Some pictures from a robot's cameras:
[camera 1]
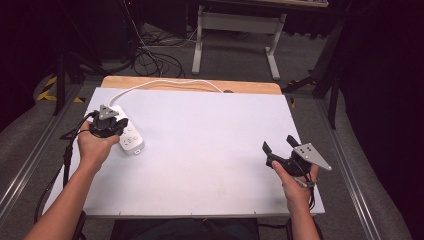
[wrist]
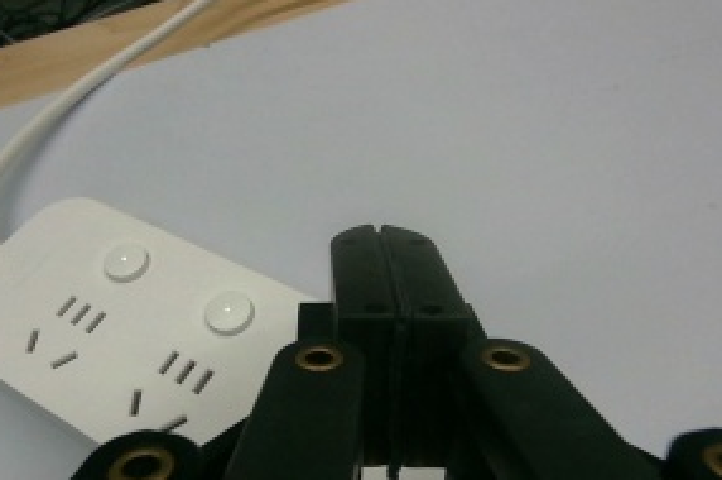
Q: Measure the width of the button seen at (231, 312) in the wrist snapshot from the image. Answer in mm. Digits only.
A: 15
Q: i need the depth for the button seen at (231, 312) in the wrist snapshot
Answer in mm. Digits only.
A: 166
